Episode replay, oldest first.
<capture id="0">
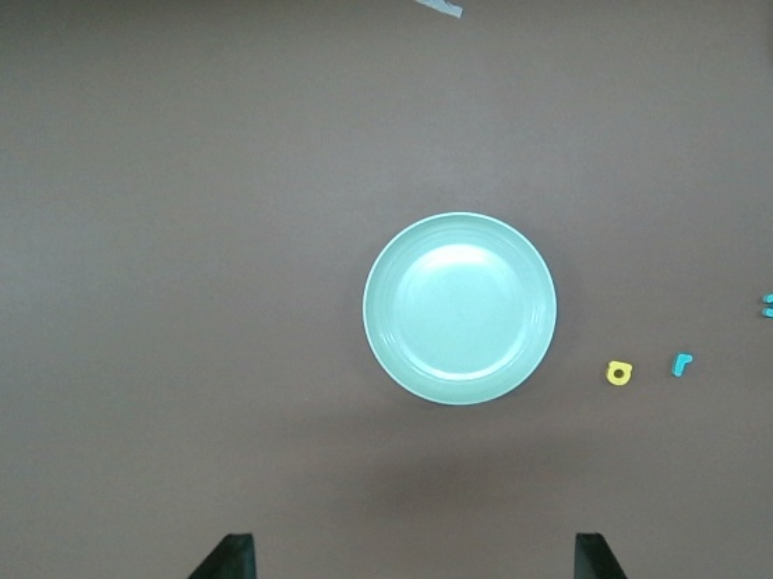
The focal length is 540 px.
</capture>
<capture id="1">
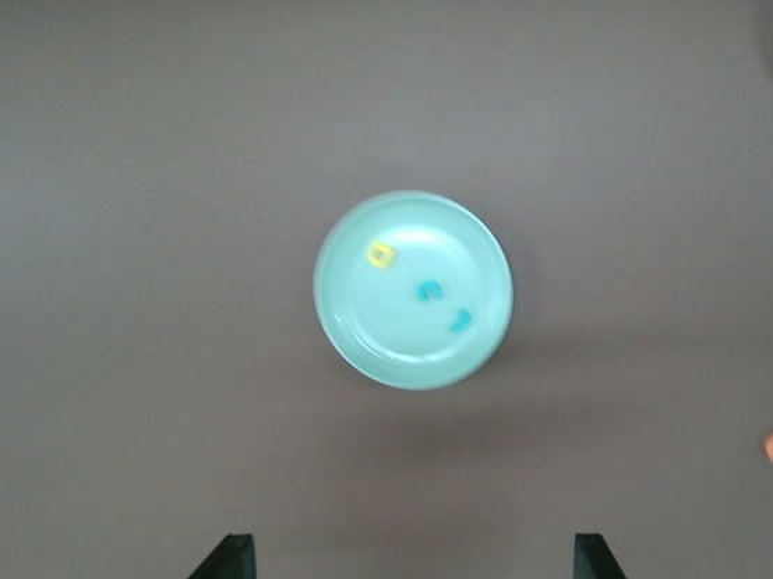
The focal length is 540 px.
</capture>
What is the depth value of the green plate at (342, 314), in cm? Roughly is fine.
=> 56 cm or so.
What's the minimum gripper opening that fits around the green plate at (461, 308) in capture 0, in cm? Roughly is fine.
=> I'd estimate 20 cm.
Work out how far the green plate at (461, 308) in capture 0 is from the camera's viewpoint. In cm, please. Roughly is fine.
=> 57 cm or so.
